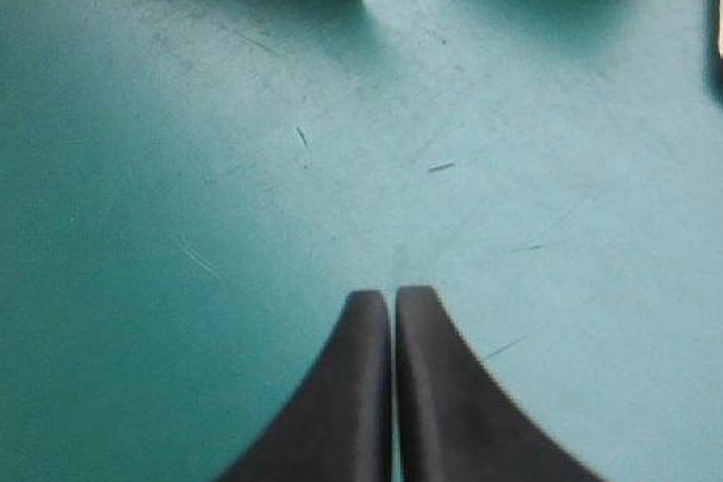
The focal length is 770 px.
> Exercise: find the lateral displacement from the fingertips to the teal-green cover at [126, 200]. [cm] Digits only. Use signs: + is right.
-9.0
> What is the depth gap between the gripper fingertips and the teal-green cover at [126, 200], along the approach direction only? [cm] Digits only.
14.7
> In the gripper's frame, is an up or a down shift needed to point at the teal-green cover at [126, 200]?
down
